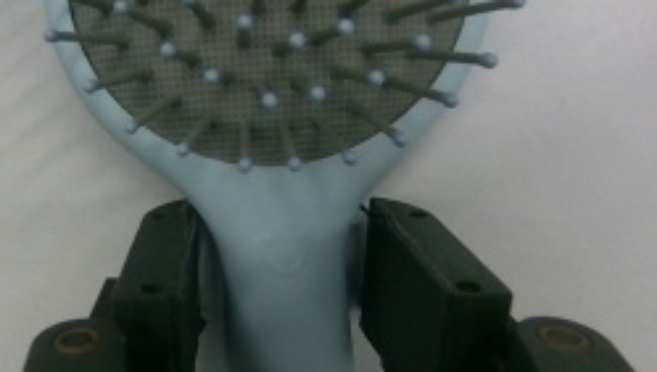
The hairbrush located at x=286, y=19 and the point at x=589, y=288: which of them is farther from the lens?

the point at x=589, y=288

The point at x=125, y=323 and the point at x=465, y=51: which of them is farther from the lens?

the point at x=465, y=51

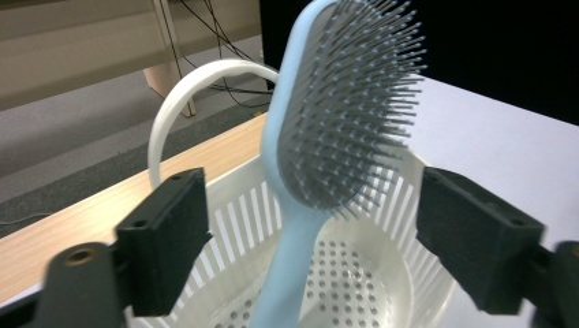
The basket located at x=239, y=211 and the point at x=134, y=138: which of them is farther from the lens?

the point at x=134, y=138

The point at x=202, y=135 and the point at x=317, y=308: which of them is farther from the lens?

the point at x=202, y=135

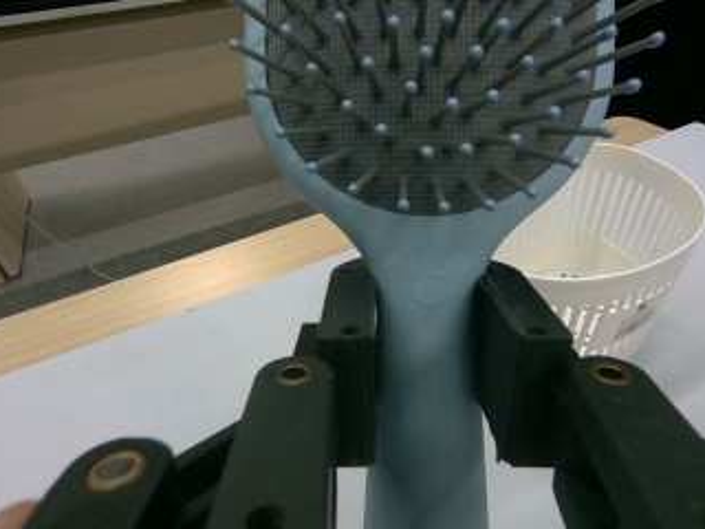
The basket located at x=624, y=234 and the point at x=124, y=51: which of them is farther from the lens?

the point at x=124, y=51

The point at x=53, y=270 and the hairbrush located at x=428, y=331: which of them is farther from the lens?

the point at x=53, y=270

